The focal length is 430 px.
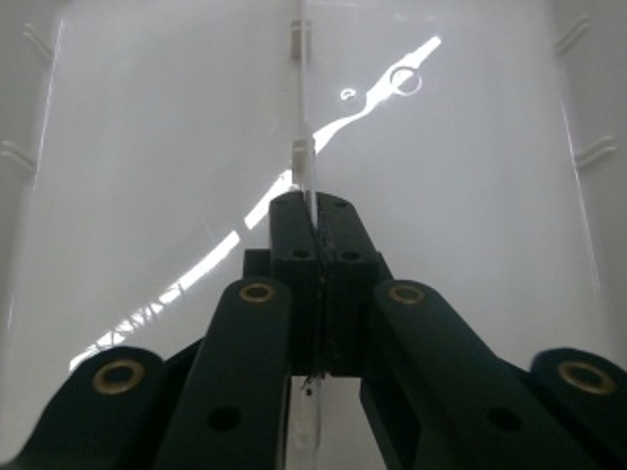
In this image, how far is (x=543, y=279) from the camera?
178 mm

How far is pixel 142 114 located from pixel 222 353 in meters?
0.165

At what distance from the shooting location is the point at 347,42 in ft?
0.657

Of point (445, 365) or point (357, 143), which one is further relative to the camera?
point (357, 143)

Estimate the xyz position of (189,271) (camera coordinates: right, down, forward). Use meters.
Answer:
(-0.054, 0.016, 0.180)

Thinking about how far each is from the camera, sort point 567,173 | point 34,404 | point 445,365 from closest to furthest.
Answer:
point 445,365, point 34,404, point 567,173

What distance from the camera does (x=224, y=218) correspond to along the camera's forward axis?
184mm

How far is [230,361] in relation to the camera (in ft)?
0.206

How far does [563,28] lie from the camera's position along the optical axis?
196mm

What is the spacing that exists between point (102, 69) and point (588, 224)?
0.753ft

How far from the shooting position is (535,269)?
179mm

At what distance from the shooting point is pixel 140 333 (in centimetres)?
17.4

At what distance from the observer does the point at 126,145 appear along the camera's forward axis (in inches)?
7.56

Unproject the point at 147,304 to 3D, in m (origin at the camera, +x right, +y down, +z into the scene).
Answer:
(-0.071, 0.030, 0.177)

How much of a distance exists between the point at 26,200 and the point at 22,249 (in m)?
0.023

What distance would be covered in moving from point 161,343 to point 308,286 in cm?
11.0

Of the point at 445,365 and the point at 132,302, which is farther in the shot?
the point at 132,302
